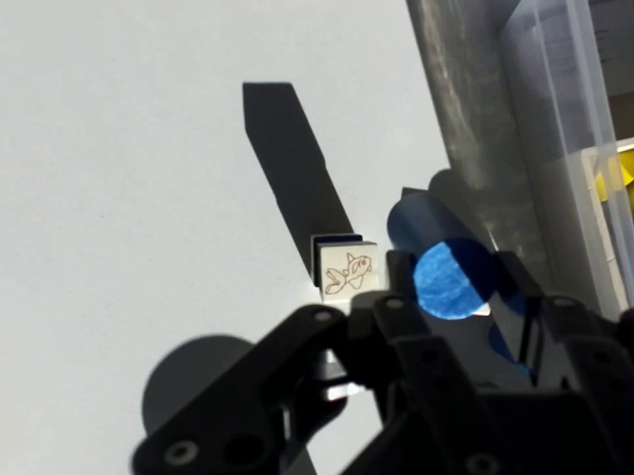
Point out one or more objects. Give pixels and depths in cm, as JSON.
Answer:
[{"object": "blue block", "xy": [450, 285], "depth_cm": 16.0}]

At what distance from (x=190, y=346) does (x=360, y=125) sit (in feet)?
0.570

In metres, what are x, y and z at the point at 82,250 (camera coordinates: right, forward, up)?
(-0.137, 0.301, -0.008)

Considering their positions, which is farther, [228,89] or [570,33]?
[228,89]

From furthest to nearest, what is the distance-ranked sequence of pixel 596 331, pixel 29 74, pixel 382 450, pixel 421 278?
pixel 29 74 → pixel 421 278 → pixel 596 331 → pixel 382 450

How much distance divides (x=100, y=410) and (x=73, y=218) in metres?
0.116

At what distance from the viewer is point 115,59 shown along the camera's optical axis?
0.297 meters

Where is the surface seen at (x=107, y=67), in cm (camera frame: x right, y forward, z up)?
(-12.1, 29.7, 10.0)

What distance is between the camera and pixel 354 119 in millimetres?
307

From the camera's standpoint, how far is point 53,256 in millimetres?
300

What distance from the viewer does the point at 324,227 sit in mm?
309

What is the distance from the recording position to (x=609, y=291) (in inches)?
9.87

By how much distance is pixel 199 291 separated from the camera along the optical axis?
306 mm

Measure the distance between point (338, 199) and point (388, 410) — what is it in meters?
0.212

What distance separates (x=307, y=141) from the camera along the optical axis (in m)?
0.306

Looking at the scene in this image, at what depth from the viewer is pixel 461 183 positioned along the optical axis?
0.314 meters

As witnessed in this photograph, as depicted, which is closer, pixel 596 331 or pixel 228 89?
pixel 596 331

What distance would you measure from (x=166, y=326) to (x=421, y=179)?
184 mm
